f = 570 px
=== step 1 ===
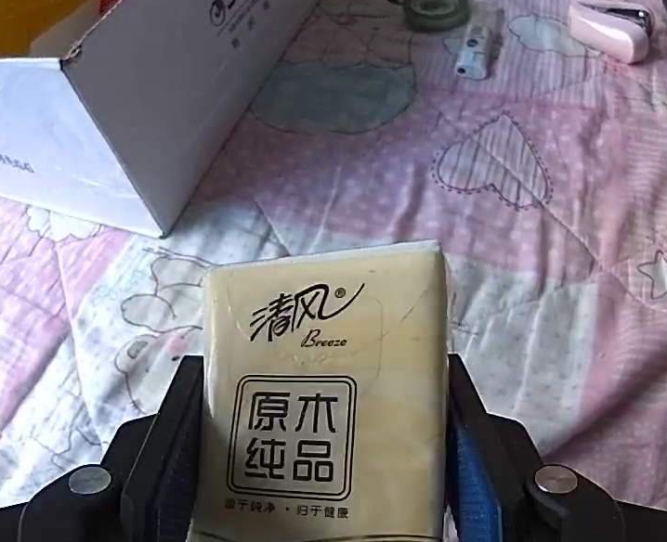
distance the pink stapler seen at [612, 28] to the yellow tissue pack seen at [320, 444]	33.6cm
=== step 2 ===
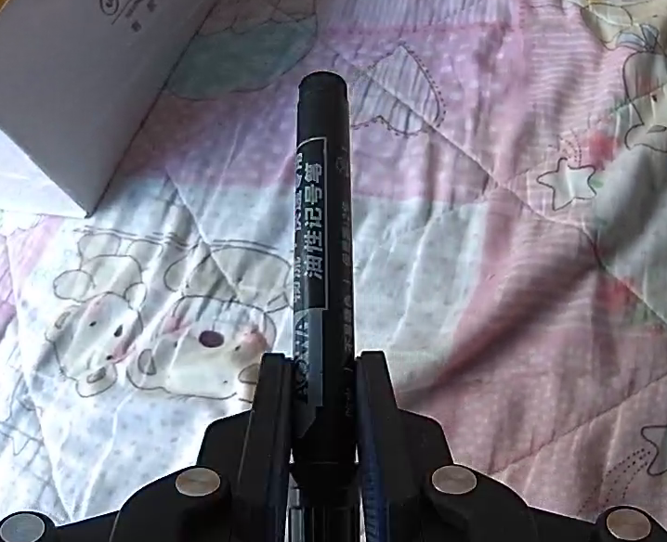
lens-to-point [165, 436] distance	22.7cm
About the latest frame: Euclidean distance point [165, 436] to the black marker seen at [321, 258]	14.1cm
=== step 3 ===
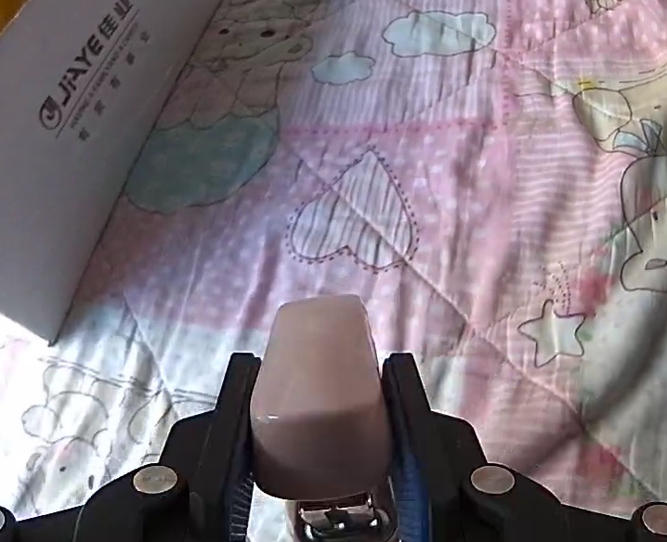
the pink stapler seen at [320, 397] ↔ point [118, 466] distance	18.7cm
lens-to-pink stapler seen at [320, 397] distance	9.5cm
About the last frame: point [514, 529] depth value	7.0cm
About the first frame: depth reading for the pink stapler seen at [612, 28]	31.2cm
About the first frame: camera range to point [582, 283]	24.7cm
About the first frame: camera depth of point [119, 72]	23.0cm
